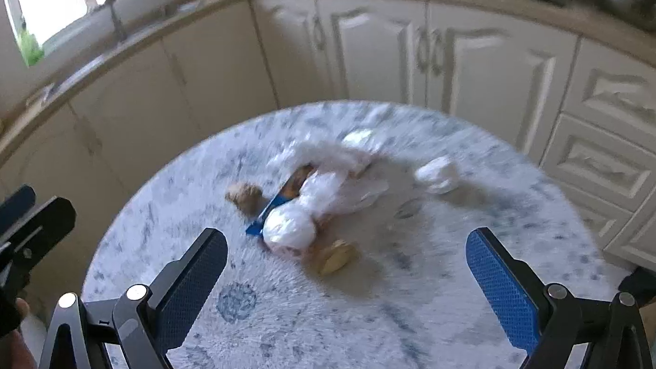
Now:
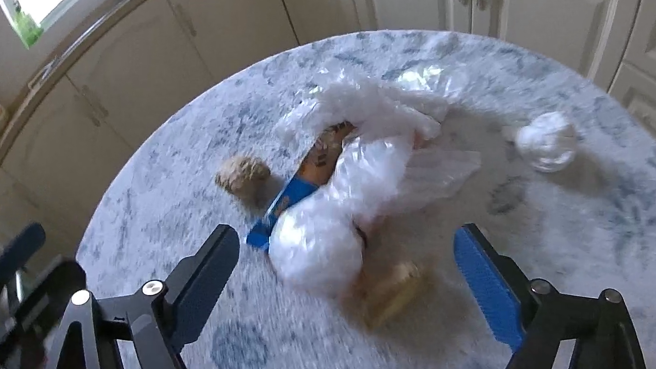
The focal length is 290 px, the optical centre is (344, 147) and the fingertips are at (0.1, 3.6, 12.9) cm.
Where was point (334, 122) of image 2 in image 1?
[303, 164]
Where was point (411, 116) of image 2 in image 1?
[346, 161]
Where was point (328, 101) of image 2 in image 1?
[300, 151]
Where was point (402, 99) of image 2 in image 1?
[341, 151]
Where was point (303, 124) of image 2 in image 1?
[284, 164]
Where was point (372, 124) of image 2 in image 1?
[324, 164]
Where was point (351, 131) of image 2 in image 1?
[312, 169]
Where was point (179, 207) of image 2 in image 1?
[195, 215]
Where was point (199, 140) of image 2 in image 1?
[209, 172]
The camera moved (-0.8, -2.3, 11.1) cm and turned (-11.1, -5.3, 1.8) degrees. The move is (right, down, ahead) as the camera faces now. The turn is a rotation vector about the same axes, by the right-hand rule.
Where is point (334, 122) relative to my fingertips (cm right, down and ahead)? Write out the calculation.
Match in image 1: (303, 164)
Lens distortion: small
Without the rotation = (303, 164) rotated by (11.1, 5.3, -1.8) degrees = (330, 108)
Disparity in y = 108 - 122 = -14 px
Pixels from centre = 108 - 147 = -39 px
Depth = (focal length × move down - pixels from centre × move ahead) / disparity = (290 × (-2.3) - (-39) × 11.1) / (-14) = (-667 - (-432.9)) / (-14) = -234.1 / (-14) = 16.7 cm
Right of the camera = (x - centre x) × depth / focal length = (334 - 344) × 16.7 / 290 = -0.6 cm
Down from the camera = (y - centre y) × depth / focal length = (122 - 147) × 16.7 / 290 = -1.4 cm
From the fingertips = (right, down, depth) - fingertips = (-0.6, -1.4, 16.7) - (0.1, 3.6, 12.9) = (-0.7, -5.0, 3.8) cm
Would closing now pinch that exact spot? no
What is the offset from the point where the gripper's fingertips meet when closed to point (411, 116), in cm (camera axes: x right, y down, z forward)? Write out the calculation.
Match in image 1: (346, 161)
Lens distortion: small
Without the rotation = (346, 161) rotated by (11.1, 5.3, -1.8) degrees = (373, 104)
Disparity in x = 373 - 411 = -38 px
Pixels from centre = 373 - 344 = 29 px
Depth = (focal length × move right - pixels from centre × move ahead) / disparity = (290 × (-0.8) - 29 × 11.1) / (-38) = (-232 - 321.9) / (-38) = -553.9 / (-38) = 14.6 cm
Right of the camera = (x - centre x) × depth / focal length = (411 - 344) × 14.6 / 290 = 3.4 cm
Down from the camera = (y - centre y) × depth / focal length = (116 - 147) × 14.6 / 290 = -1.6 cm
From the fingertips = (right, down, depth) - fingertips = (3.4, -1.6, 14.6) - (0.1, 3.6, 12.9) = (3.3, -5.2, 1.7) cm
Would closing now pinch that exact spot? no
